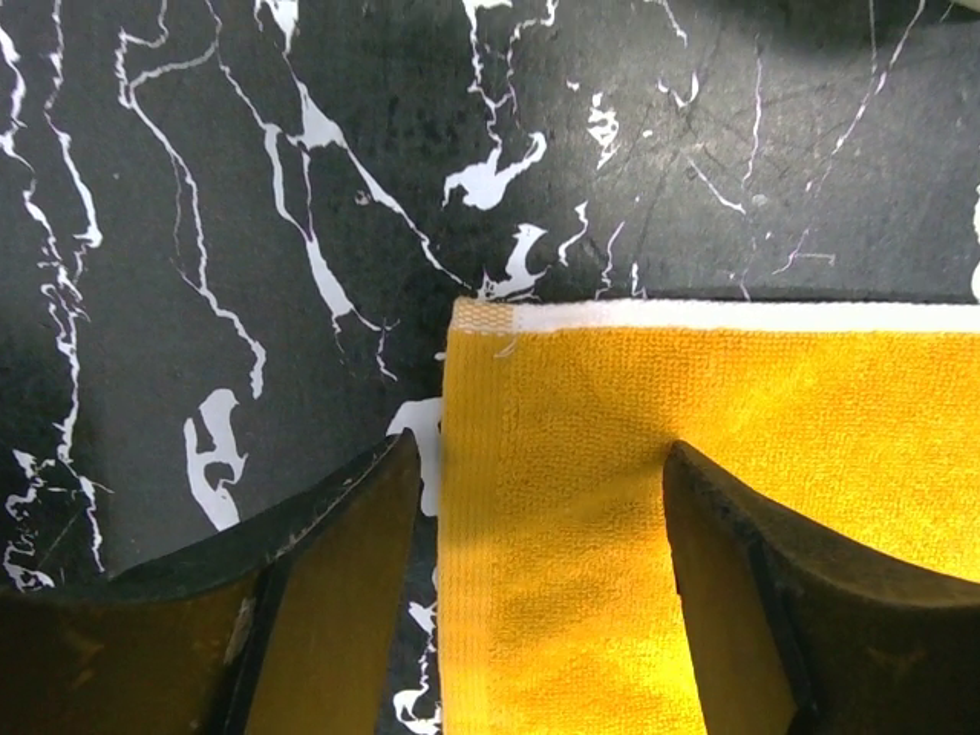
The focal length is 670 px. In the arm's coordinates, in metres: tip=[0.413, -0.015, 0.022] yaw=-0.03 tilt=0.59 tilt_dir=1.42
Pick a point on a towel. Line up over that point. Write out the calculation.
Towel: pixel (979, 435)
Spot straight below the gripper: (536, 452)
Error right in the picture ≈ 0.108 m
Error up in the picture ≈ 0.000 m
Picture right, in the arm's axes = (cos(yaw), sin(yaw)) = (cos(-0.03), sin(-0.03)) = (1.000, -0.030)
Picture up, in the arm's axes = (-sin(yaw), cos(yaw)) = (0.030, 1.000)
Move = error right × picture right + error up × picture up = 0.108 × (1.000, -0.030) + 0.000 × (0.030, 1.000) = (0.108, -0.003) m
New position = tip + move = (0.413, -0.015) + (0.108, -0.003) = (0.521, -0.018) m
Distance to move = √(0.108² + (-0.003)²) = 0.108 m
Lined up to begin with (within 0.02 m)? 0.108 ≥ 0.02, so no
